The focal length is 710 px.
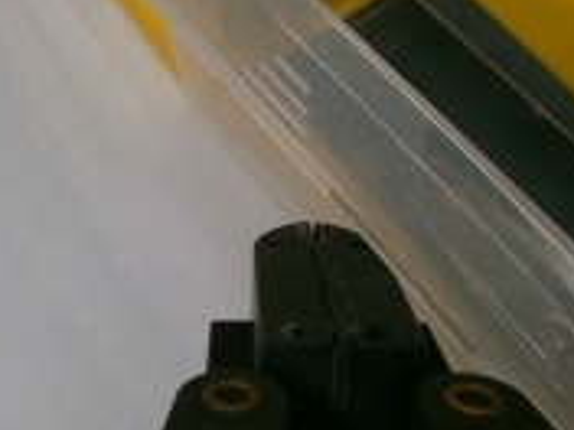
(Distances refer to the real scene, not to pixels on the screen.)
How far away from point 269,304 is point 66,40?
6.32 inches

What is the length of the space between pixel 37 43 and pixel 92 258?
76 mm

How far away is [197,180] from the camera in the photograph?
19.8cm

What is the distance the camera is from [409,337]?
8.2cm

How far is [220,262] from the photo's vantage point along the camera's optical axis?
0.619 feet

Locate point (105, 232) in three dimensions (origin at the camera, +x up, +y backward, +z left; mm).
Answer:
(-5, -192, 50)

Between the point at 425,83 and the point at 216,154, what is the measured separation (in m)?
0.060

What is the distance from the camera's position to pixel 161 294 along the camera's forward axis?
185mm

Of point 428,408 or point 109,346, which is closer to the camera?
point 428,408

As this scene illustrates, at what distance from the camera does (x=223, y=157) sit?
201 millimetres

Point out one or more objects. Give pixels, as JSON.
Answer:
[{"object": "bottom drawer", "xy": [396, 213]}]

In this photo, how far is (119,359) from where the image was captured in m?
0.178

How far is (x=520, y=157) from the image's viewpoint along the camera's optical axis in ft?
0.607

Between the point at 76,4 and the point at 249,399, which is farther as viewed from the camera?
the point at 76,4

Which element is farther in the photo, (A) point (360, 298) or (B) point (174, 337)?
(B) point (174, 337)

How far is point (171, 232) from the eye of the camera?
0.631 feet

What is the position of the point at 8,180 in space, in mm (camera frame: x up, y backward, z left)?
(10, -199, 80)

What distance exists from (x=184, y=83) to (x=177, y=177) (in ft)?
0.095
